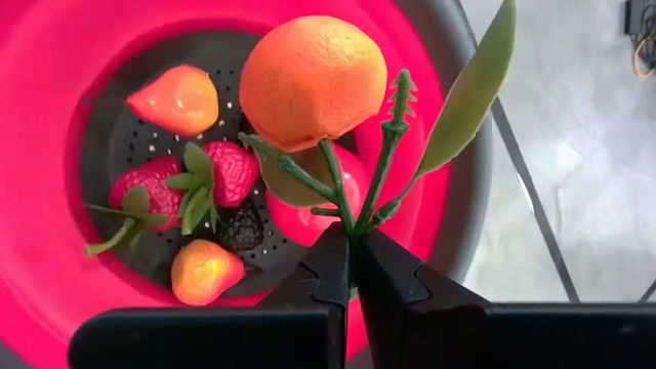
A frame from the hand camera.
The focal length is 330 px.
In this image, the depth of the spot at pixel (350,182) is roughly 162 millimeters.
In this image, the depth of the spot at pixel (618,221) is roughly 2019 millimeters.
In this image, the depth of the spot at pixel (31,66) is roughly 107 millimeters.
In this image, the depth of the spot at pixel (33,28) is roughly 102 millimeters.
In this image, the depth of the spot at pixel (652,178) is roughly 2088 millimeters.
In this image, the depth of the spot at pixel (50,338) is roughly 110 millimeters.
